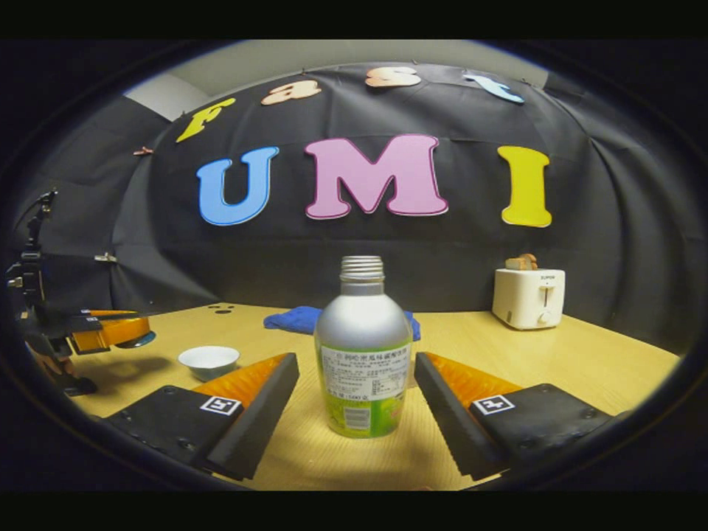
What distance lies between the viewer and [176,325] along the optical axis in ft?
1.635

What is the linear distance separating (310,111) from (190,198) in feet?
1.651

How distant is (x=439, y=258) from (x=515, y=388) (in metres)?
0.548

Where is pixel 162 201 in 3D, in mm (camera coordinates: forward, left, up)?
(637, 720, 280)

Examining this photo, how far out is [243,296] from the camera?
71.5cm

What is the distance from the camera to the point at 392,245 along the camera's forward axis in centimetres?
61.6

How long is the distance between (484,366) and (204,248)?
2.671 feet

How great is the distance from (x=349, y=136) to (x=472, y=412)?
70.2 centimetres

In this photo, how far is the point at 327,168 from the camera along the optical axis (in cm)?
59.8

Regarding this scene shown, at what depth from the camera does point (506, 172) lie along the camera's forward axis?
50.8 centimetres

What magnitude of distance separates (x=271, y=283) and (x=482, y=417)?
0.700 metres

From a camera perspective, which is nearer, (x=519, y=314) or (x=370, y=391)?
(x=370, y=391)

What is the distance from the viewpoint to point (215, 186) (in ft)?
2.015

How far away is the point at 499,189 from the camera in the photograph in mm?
524

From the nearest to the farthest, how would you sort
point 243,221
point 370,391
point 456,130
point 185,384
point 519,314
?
point 370,391
point 185,384
point 519,314
point 456,130
point 243,221

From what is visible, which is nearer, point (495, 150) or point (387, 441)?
point (387, 441)

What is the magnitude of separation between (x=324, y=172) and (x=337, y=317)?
0.566m

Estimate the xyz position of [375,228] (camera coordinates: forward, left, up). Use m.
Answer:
(0.613, -0.055, 0.112)

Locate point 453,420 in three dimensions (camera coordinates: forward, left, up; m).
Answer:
(0.076, -0.044, -0.077)

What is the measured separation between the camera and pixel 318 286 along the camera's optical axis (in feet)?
2.216

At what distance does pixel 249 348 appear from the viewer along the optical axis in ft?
1.312

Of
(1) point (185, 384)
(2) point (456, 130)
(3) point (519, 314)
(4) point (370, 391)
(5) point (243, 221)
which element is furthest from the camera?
(5) point (243, 221)

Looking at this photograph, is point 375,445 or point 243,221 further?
point 243,221
